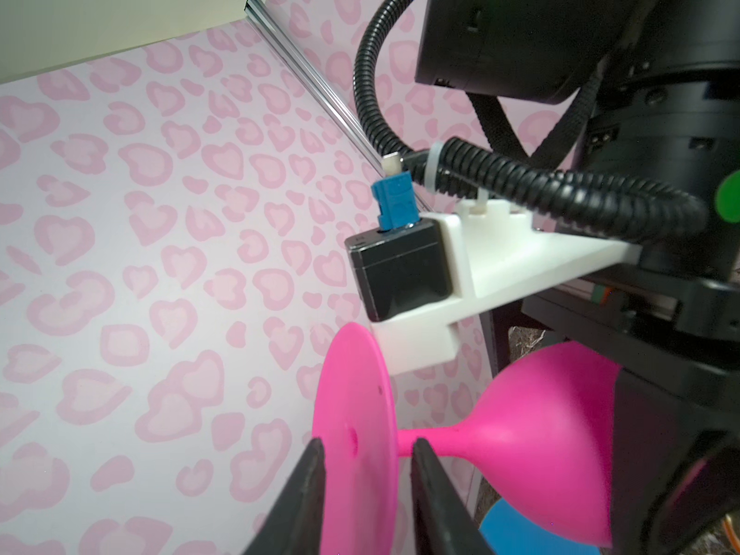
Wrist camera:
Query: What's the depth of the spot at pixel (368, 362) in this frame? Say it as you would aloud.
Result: nine centimetres
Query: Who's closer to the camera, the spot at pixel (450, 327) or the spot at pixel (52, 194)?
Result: the spot at pixel (450, 327)
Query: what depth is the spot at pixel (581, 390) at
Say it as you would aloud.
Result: twelve centimetres
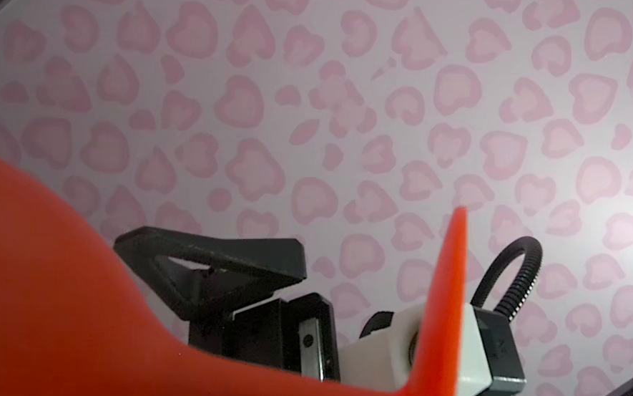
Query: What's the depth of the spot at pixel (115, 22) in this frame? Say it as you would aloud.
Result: seventy-one centimetres
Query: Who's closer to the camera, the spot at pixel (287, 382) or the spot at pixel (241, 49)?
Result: the spot at pixel (287, 382)
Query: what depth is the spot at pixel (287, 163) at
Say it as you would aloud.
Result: seventy-four centimetres
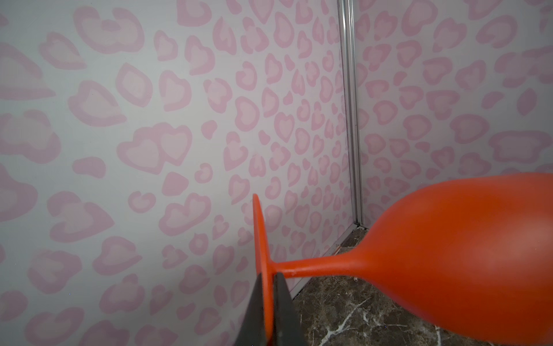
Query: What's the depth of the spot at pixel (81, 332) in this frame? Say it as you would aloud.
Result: thirty centimetres
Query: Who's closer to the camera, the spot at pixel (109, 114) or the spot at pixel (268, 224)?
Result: the spot at pixel (109, 114)
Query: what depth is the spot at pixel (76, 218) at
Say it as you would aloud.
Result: twenty-nine centimetres
